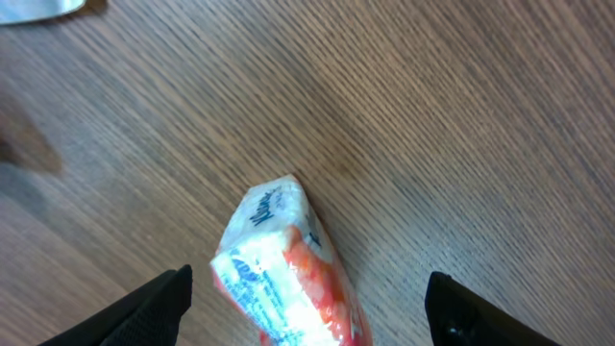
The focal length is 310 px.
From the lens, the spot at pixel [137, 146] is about 133 mm away.
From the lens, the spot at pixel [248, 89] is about 125 mm away.
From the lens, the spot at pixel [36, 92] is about 129 mm away.
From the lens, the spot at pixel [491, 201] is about 134 mm away.
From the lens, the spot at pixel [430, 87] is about 122 mm away.
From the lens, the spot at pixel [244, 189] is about 137 mm away.
